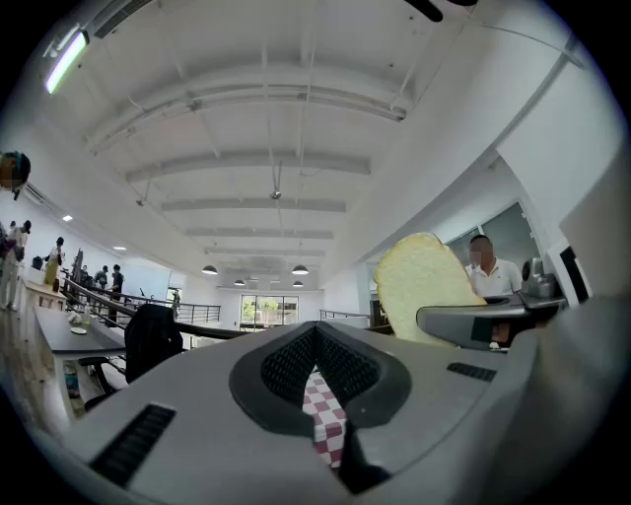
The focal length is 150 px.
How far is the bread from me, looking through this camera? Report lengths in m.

0.13 m

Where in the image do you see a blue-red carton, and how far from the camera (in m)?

I can't answer that: there isn't a blue-red carton in the photo.

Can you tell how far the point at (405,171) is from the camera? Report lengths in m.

1.71 m

